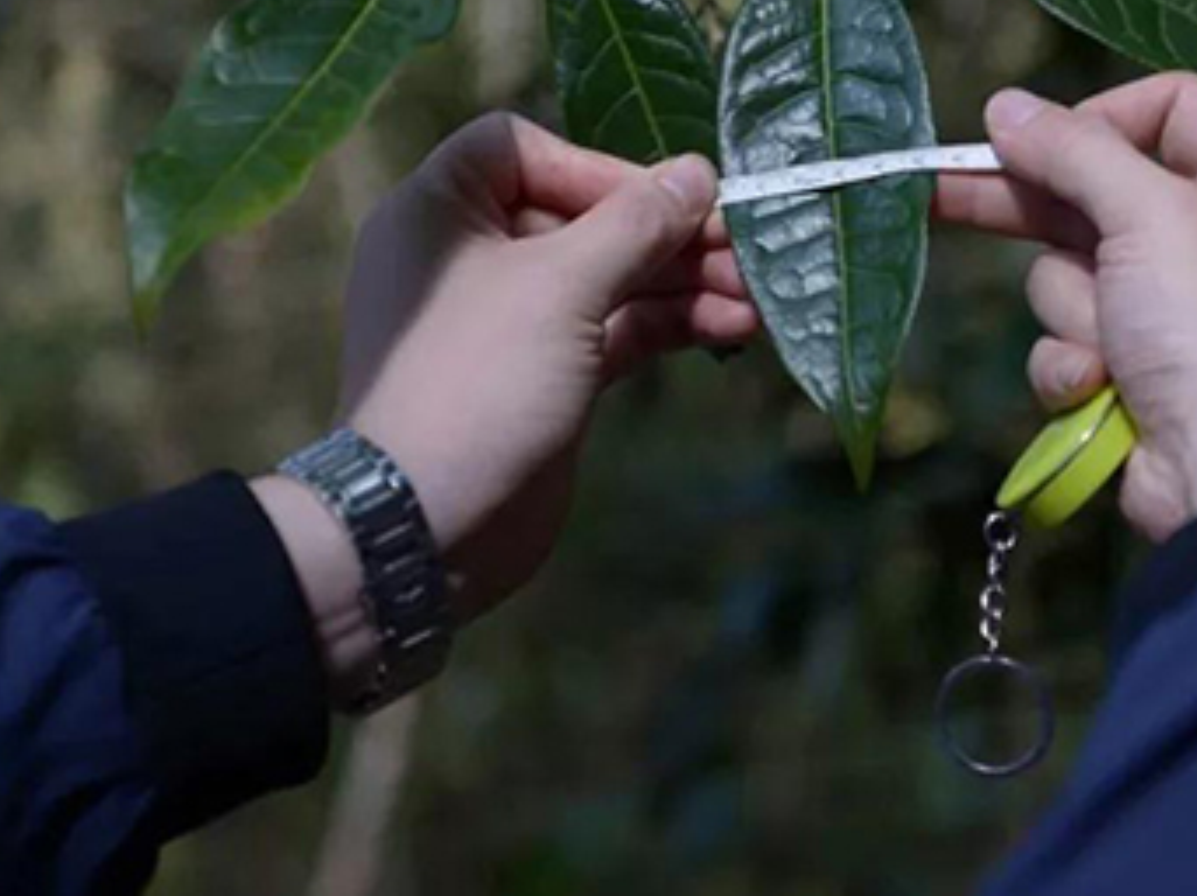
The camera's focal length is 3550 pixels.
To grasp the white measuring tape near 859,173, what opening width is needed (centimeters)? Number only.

0.6

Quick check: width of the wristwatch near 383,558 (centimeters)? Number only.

1.9

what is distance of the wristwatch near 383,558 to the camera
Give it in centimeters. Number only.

91.4

